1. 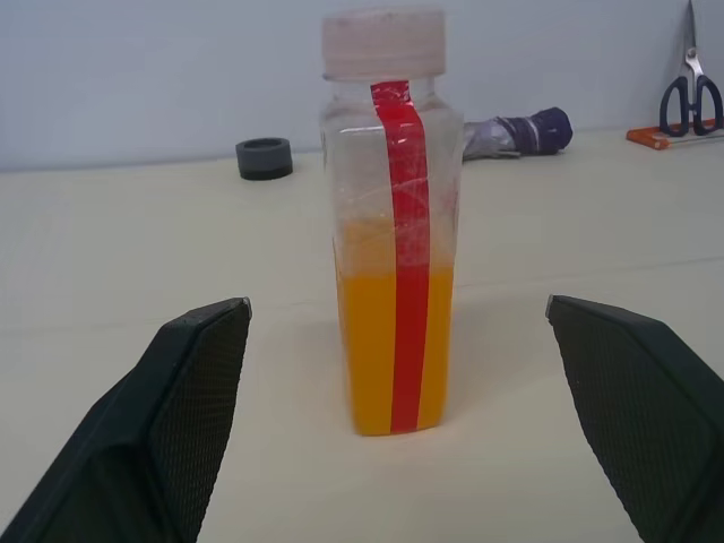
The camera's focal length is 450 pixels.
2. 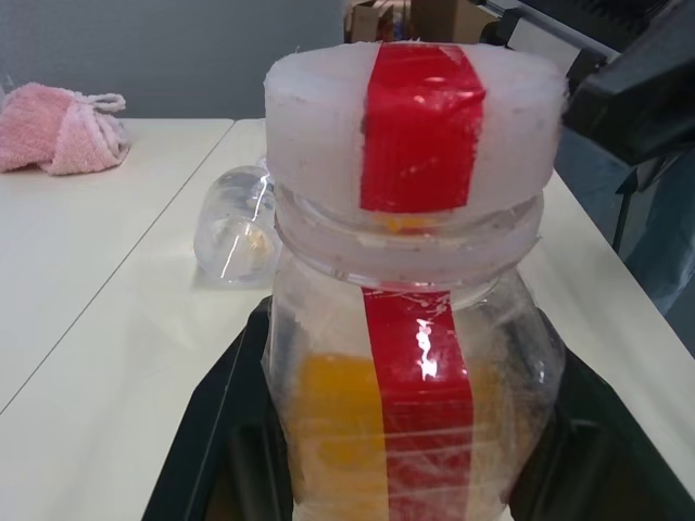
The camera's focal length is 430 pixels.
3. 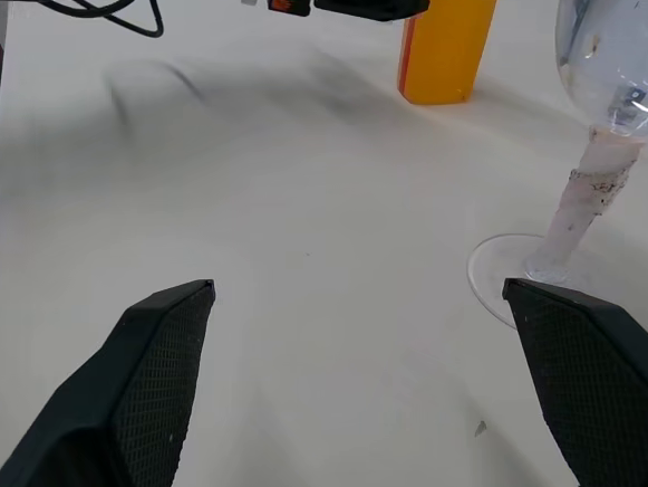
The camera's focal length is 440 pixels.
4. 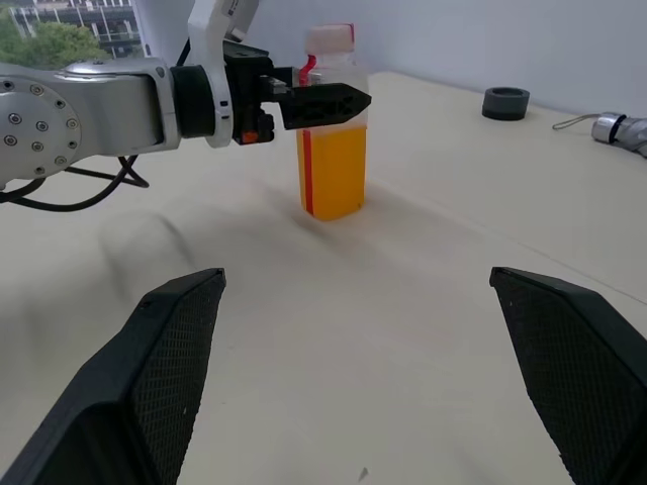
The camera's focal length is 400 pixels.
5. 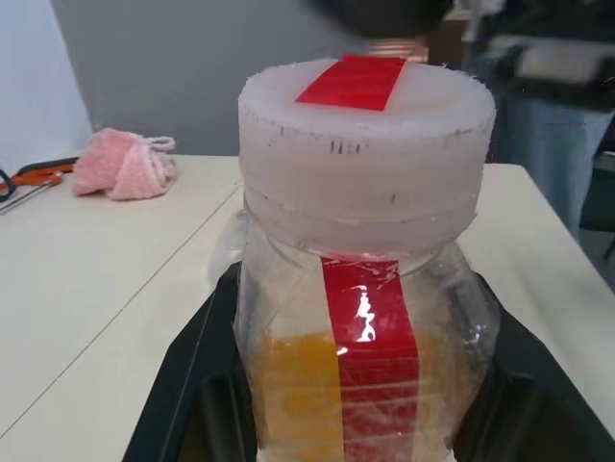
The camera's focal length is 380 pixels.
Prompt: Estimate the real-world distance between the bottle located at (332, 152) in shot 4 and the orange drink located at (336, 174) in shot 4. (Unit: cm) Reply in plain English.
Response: About 2.1 centimetres.

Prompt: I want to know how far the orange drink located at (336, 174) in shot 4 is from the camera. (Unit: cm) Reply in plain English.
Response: That's 35.7 centimetres.

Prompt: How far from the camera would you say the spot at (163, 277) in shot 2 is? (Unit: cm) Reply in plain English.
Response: It's 32.0 centimetres away.

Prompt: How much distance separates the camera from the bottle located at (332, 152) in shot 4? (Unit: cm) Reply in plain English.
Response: Roughly 34.5 centimetres from the viewpoint.

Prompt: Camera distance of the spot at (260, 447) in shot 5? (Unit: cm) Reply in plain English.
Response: 6.7 centimetres or so.

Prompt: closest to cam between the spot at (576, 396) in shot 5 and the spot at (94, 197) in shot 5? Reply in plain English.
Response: That's the spot at (576, 396) in shot 5.

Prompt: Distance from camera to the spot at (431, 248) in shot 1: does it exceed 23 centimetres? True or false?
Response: False.

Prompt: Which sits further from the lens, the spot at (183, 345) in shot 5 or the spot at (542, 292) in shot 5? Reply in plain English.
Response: It would be the spot at (542, 292) in shot 5.

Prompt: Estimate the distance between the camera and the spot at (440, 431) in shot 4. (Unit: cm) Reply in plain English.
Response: Approximately 19.5 centimetres.

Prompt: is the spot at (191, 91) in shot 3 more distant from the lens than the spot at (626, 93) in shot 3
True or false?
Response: True.

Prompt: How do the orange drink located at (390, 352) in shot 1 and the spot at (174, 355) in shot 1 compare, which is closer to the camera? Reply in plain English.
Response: The spot at (174, 355) in shot 1 is in front.

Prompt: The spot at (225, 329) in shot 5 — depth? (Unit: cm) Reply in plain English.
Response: Somewhere near 6.6 centimetres.

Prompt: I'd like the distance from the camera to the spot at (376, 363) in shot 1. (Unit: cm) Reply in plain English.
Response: The camera is 17.3 centimetres from the spot at (376, 363) in shot 1.

